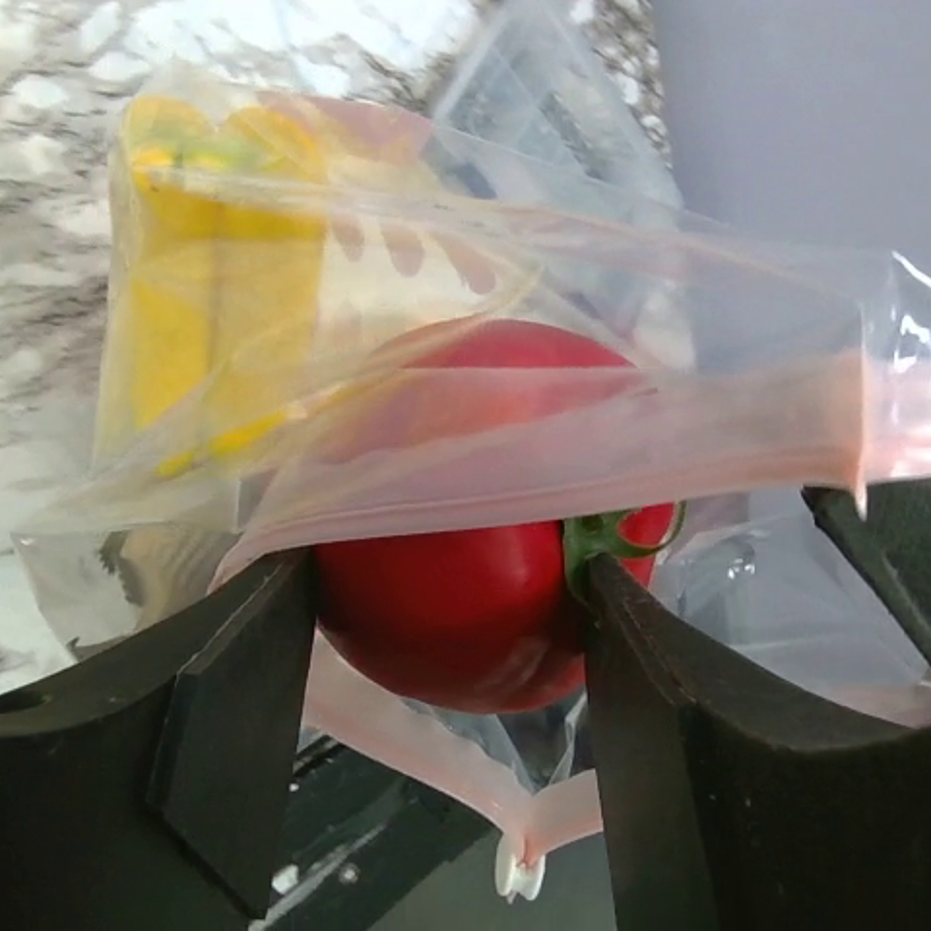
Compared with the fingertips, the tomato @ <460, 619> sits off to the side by 0.004 meters right.
